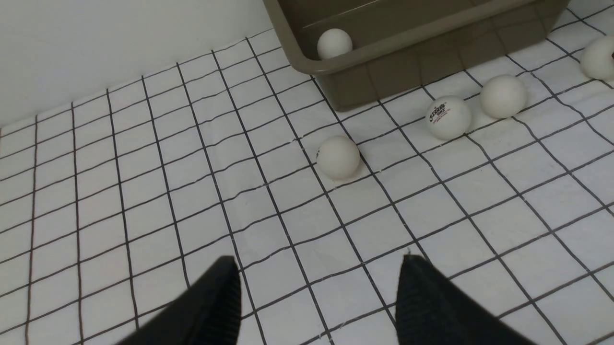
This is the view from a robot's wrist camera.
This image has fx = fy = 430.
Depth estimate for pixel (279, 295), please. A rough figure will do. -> Looks like 35 centimetres.
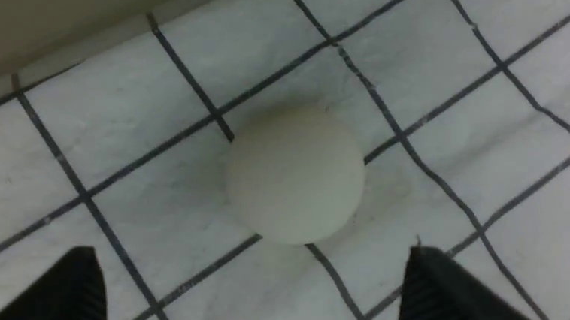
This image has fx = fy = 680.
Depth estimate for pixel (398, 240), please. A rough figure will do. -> Looks like 22 centimetres.
